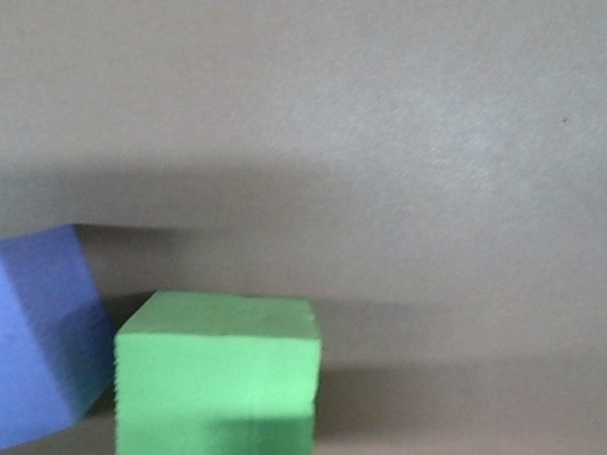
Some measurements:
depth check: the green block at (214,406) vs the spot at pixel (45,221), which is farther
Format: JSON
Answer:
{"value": "spot at pixel (45,221)"}
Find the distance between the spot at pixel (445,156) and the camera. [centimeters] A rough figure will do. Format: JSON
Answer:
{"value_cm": 22}
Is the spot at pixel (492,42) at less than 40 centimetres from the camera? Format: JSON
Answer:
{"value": true}
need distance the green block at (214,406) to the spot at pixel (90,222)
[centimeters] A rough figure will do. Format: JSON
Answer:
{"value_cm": 10}
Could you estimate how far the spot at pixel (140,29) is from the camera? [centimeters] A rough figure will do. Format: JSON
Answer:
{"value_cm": 22}
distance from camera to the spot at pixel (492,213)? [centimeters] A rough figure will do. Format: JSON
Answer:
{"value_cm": 23}
